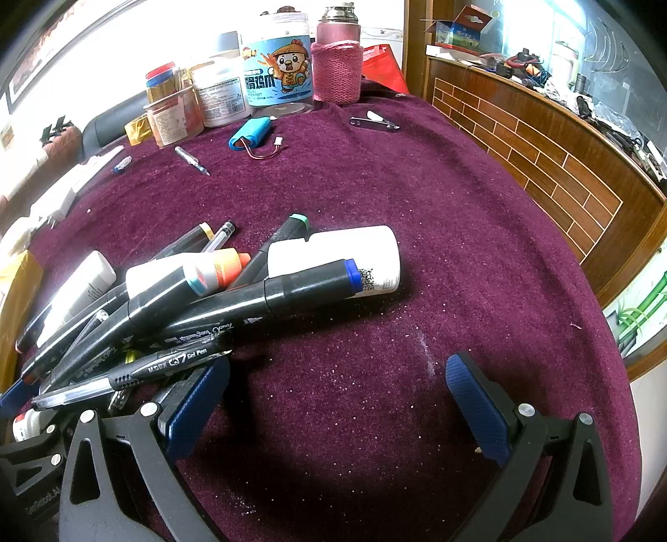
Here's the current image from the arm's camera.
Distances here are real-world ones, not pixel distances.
Determine the distance from the spot at pixel (x=422, y=263) to the spot at pixel (x=447, y=370). Answer: Around 0.065 metres.
Distance of the spot at pixel (x=151, y=407) relative to the spot at pixel (x=501, y=277)? Answer: Around 0.187 metres.
the depth at the spot at pixel (x=422, y=263)? Answer: Around 0.144 metres.
